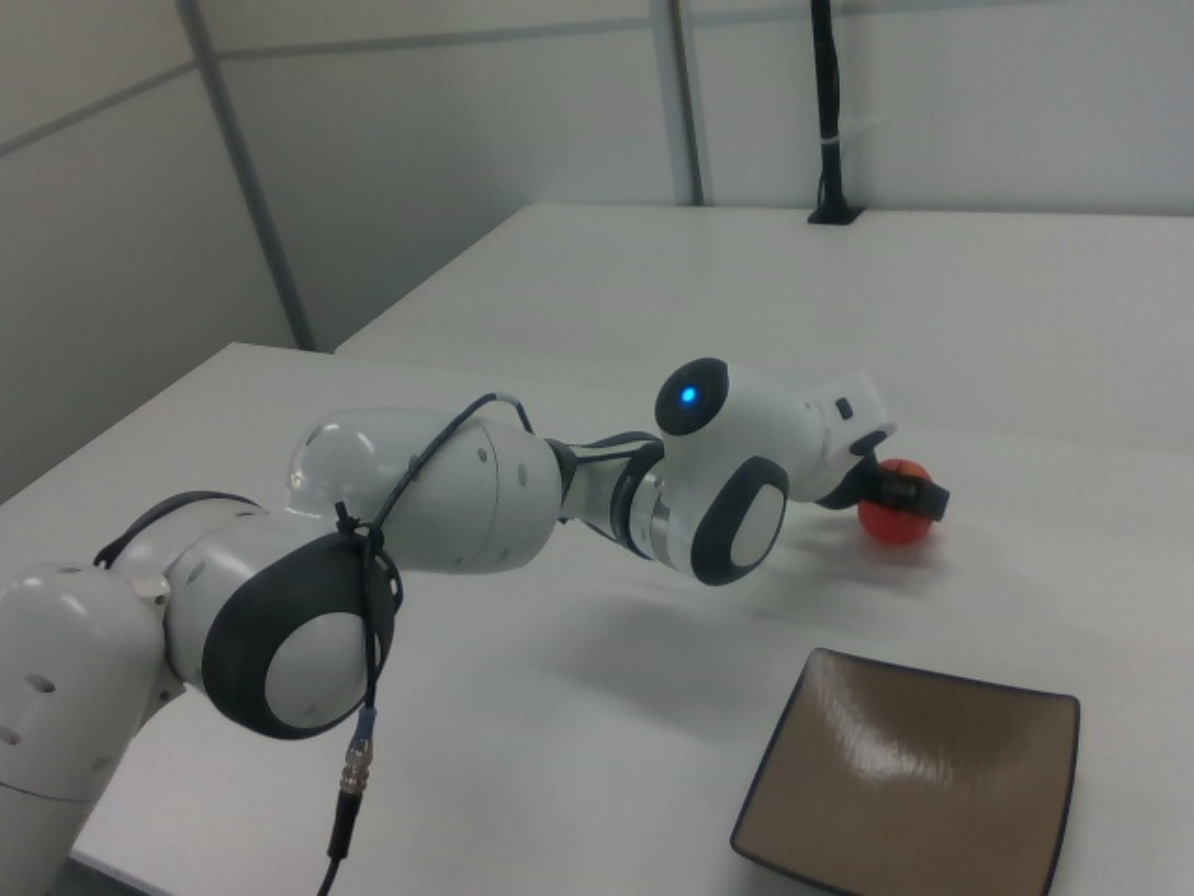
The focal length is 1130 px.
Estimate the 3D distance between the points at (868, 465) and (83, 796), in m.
0.677
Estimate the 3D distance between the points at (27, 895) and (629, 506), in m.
0.508
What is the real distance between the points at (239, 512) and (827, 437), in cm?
48.8
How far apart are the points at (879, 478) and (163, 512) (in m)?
0.612
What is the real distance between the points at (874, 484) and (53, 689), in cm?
69.2
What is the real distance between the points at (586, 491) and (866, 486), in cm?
25.9
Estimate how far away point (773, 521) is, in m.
0.908
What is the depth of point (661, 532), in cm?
91.2
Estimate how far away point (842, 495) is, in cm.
100.5
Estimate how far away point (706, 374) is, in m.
0.884
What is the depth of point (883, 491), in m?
1.028
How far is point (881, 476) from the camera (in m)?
1.024
